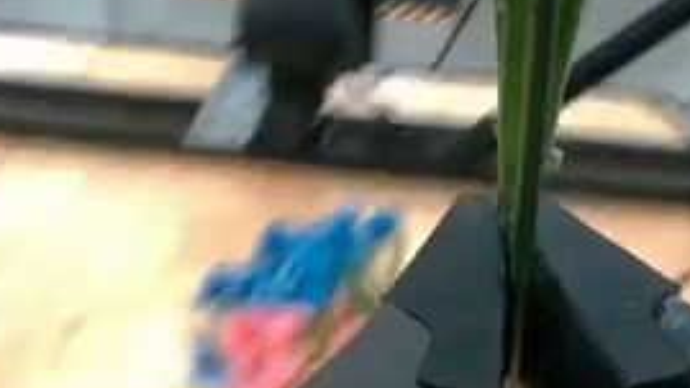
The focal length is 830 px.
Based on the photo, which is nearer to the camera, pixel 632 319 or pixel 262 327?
pixel 632 319

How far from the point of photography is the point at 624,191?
68.3 centimetres

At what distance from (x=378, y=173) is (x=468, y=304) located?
625 mm

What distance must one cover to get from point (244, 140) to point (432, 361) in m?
0.646

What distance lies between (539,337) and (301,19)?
1.790 ft

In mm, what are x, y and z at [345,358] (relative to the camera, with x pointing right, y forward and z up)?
(0, 66, -13)

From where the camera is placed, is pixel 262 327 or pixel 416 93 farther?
pixel 416 93

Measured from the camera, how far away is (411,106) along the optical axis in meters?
0.779

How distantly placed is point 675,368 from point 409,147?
2.109 feet

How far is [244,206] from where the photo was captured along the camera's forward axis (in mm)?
666

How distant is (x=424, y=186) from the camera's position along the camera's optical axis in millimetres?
693

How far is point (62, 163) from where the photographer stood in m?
0.707

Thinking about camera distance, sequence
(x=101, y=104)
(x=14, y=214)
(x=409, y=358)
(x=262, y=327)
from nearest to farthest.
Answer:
(x=409, y=358) < (x=262, y=327) < (x=14, y=214) < (x=101, y=104)

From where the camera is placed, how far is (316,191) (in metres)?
0.684

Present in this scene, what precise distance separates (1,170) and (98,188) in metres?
0.084

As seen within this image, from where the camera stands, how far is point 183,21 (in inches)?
115.08

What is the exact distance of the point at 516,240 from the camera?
0.088 metres

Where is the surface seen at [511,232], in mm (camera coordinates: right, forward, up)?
(18, 89, -4)

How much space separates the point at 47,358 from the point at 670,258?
0.445 metres

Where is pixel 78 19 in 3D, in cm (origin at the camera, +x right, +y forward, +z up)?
(-91.4, 291.1, 60.7)

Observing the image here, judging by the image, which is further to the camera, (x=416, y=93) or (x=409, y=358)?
(x=416, y=93)

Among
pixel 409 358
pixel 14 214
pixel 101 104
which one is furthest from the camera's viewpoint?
pixel 101 104

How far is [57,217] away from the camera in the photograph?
0.648 meters
